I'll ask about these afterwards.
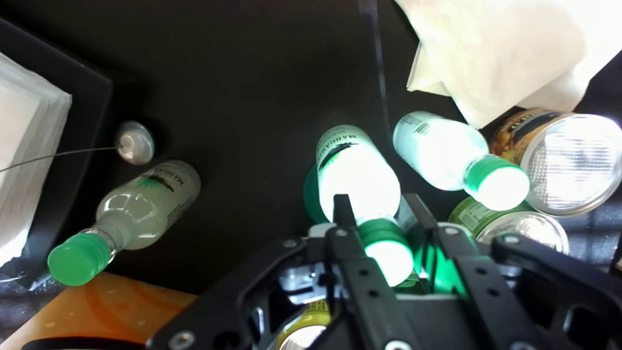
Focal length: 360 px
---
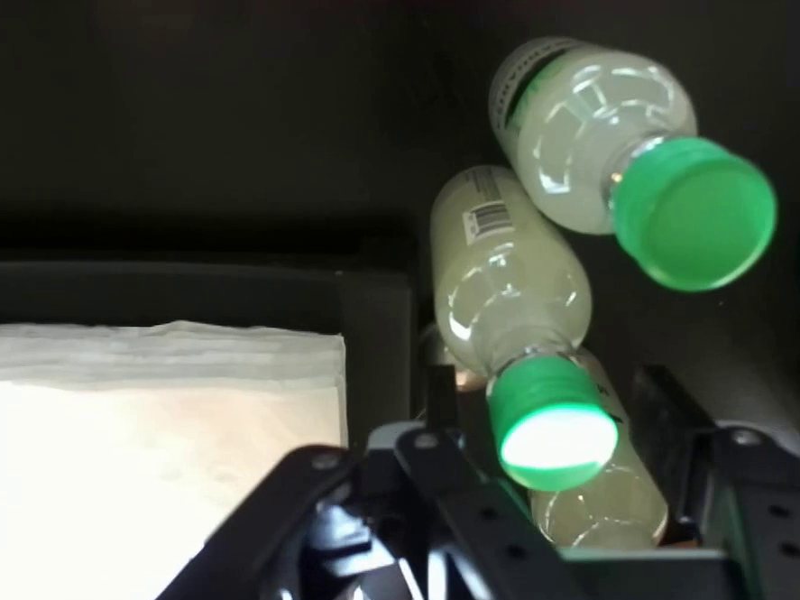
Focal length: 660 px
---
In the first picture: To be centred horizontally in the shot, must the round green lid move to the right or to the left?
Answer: right
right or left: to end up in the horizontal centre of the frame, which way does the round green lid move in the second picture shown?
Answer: left
